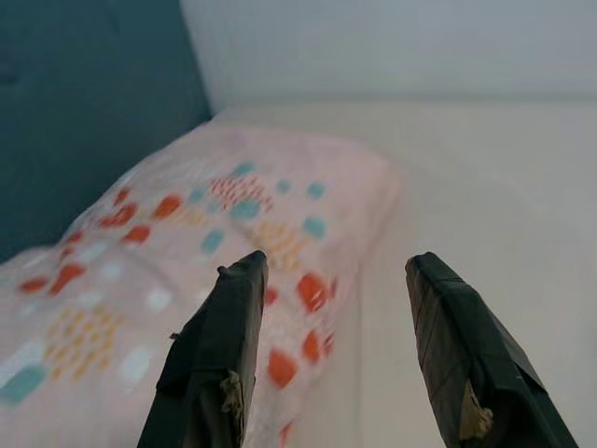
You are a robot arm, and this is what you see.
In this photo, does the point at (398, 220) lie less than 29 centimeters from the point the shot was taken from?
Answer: No.
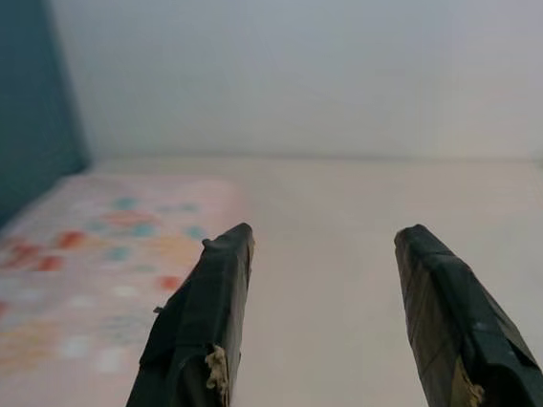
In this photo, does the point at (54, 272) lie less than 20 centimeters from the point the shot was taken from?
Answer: No.
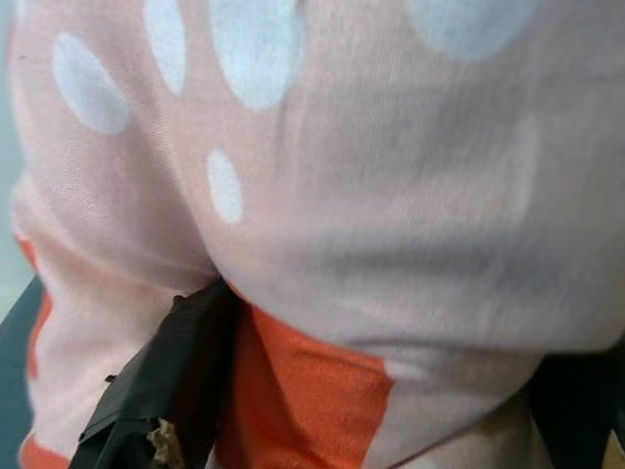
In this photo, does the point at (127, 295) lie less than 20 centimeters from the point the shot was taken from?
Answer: Yes.
